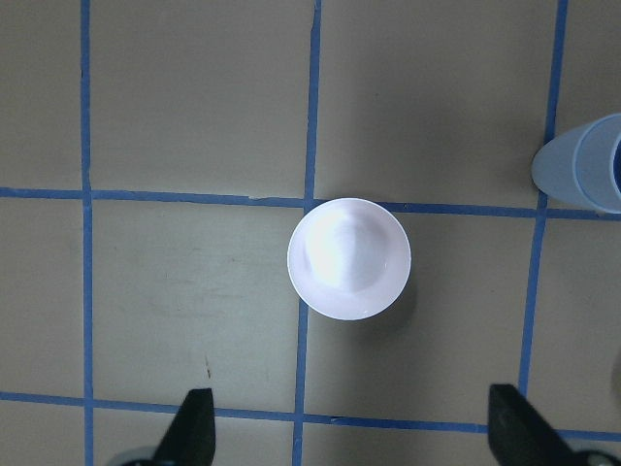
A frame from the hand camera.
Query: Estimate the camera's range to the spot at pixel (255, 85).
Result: It's about 18.0 inches away.
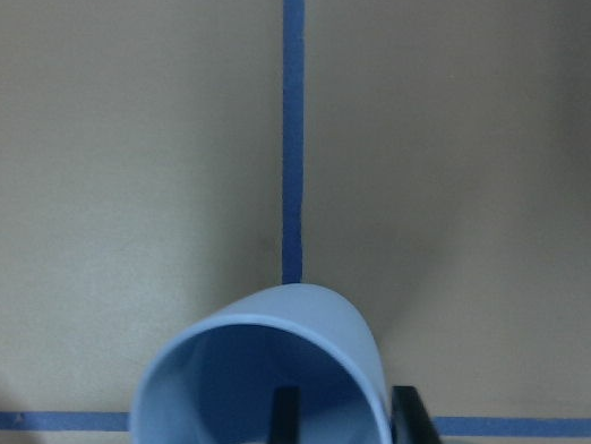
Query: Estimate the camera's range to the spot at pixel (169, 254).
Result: It's about 10.5 inches away.
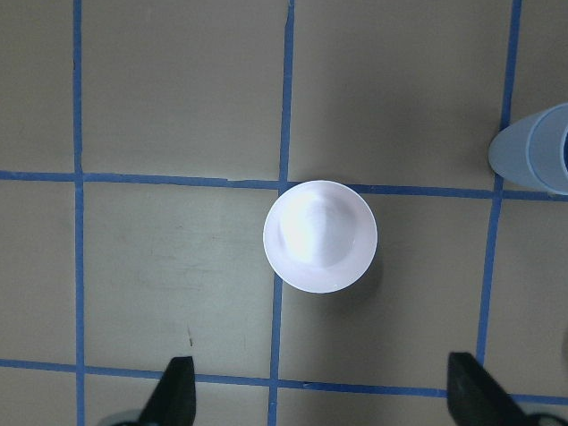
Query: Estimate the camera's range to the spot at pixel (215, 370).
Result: It's about 19.6 inches away.
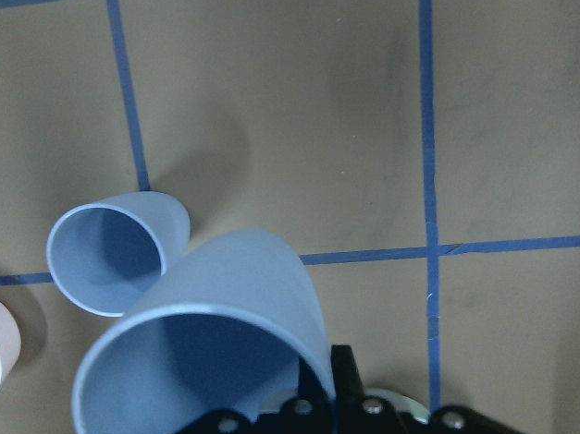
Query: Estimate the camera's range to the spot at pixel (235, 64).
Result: It's about 13.6 inches away.
